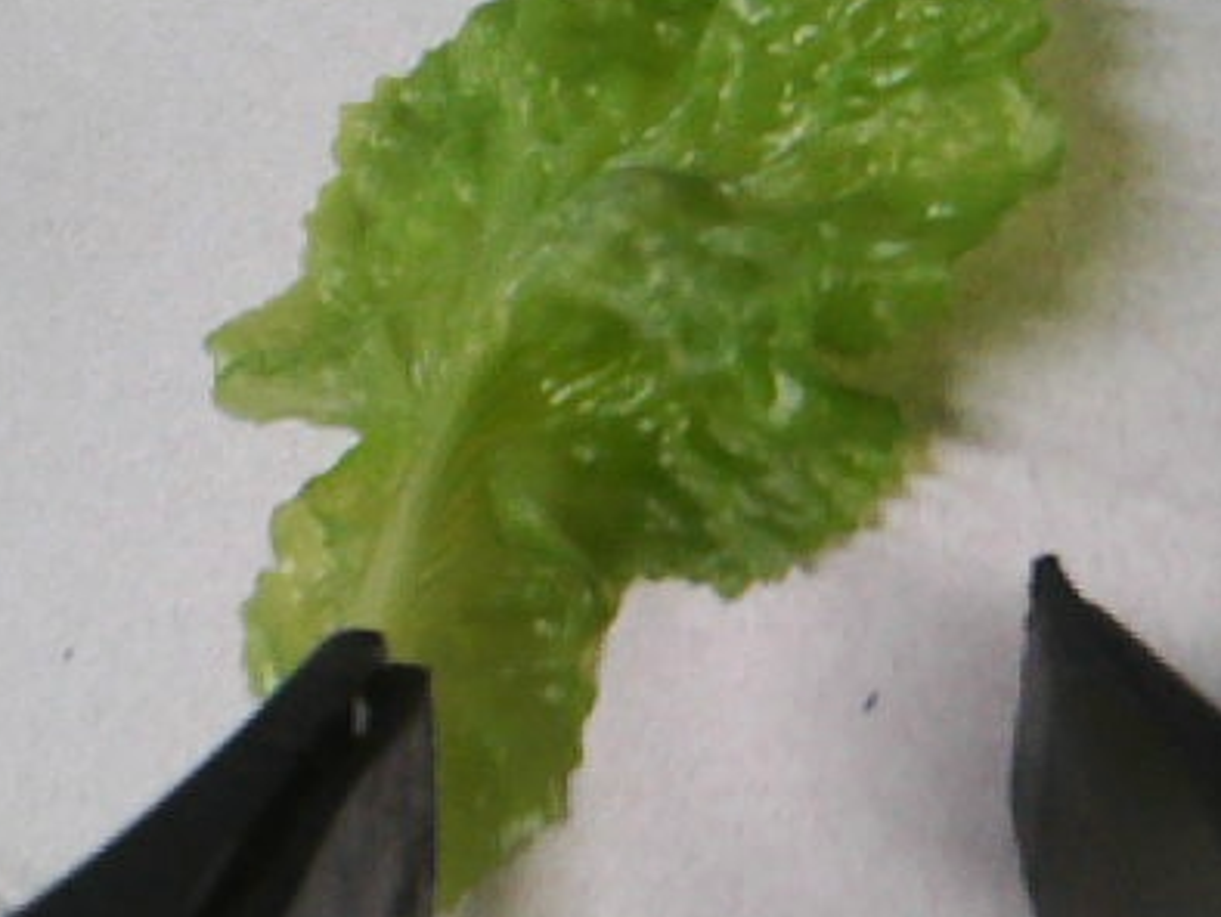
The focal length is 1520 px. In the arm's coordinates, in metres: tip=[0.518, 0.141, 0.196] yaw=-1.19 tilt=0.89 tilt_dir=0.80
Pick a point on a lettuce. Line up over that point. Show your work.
Lettuce: at (698, 165)
Spot straight below the gripper: (999, 819)
Error right in the image ≈ -0.024 m
Error up in the image ≈ 0.078 m
Image right, in the arm's axes = (cos(yaw), sin(yaw)) = (cos(-1.19), sin(-1.19)) = (0.372, -0.928)
Image up, in the arm's axes = (-sin(yaw), cos(yaw)) = (0.928, 0.372)
Move = error right * image right + error up * image up = -0.024 * (0.372, -0.928) + 0.078 * (0.928, 0.372) = (0.063, 0.051) m
New position = tip + move = (0.518, 0.141) + (0.063, 0.051) = (0.581, 0.192) m
Length of the move = sqrt(0.063^2 + 0.051^2) = 0.081 m
Lined up already (within 0.02 m)? 0.081 >= 0.02, so no
